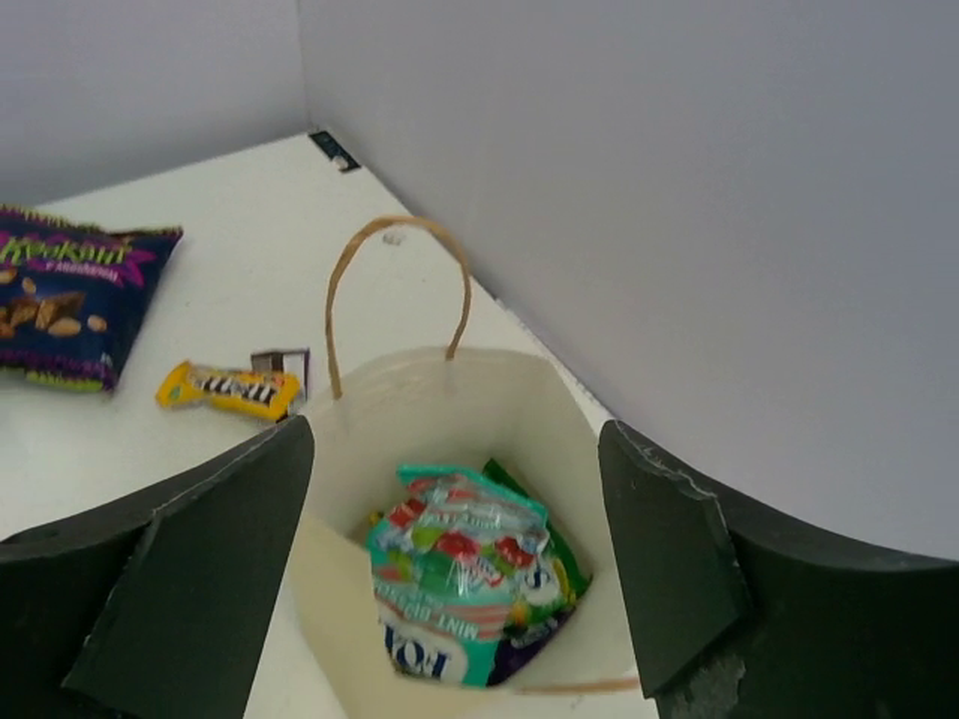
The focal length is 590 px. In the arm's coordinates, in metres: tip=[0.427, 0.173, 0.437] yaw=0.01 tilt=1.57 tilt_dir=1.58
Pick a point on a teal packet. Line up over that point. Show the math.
Teal packet: pixel (454, 550)
Where the gripper would land: (381, 710)
Offset right in the image ≈ 0.037 m
Offset up in the image ≈ 0.080 m
Image right, in the arm's axes = (cos(yaw), sin(yaw)) = (cos(0.01), sin(0.01)) = (1.000, 0.010)
Image up, in the arm's axes = (-sin(yaw), cos(yaw)) = (-0.010, 1.000)
Move = offset right × image right + offset up × image up = 0.037 × (1.000, 0.010) + 0.080 × (-0.010, 1.000) = (0.036, 0.080) m
Goal = tip + move = (0.427, 0.173) + (0.036, 0.080) = (0.463, 0.253) m
Distance to move = √(0.036² + 0.080²) = 0.088 m
Lined up before moving (within 0.02 m)? 0.088 ≥ 0.02, so no
